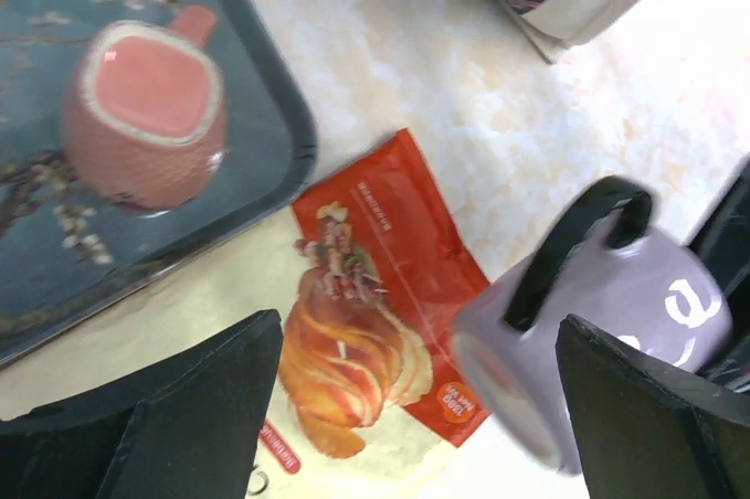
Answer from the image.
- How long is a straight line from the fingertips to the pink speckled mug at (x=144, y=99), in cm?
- 12.5 centimeters.
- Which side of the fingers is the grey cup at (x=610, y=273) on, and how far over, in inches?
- 3.0 inches right.
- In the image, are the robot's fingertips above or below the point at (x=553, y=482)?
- Above.
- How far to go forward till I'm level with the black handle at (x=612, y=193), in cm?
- 4.7 centimeters.
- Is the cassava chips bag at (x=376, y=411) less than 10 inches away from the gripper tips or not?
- Yes.
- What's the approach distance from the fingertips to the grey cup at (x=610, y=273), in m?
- 0.035 meters.
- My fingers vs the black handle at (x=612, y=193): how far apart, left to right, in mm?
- 70 millimeters right.
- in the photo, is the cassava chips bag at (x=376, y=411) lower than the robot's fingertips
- Yes.
